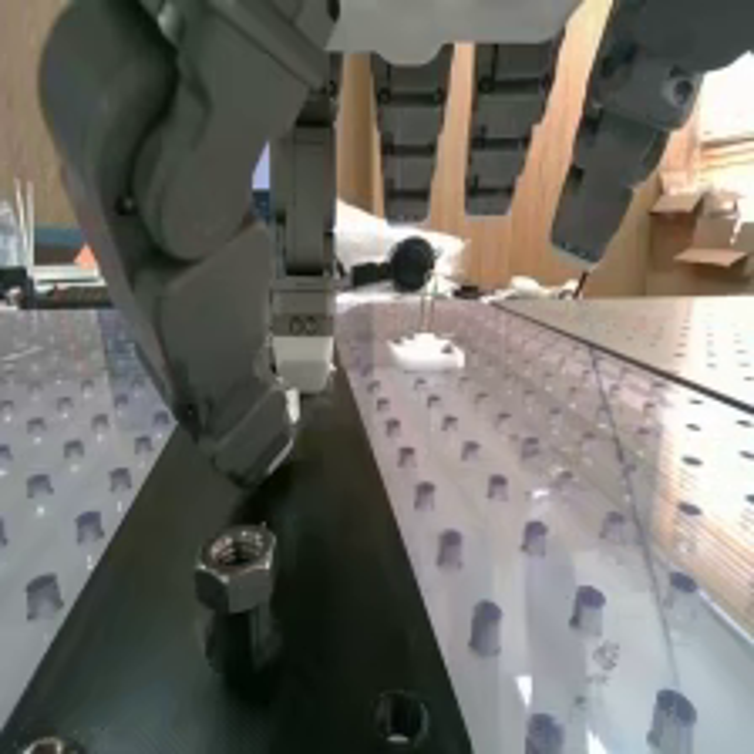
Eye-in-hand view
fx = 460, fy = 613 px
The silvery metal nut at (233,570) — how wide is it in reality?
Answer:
1.3 cm
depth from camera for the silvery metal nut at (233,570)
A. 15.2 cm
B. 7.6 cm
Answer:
B.
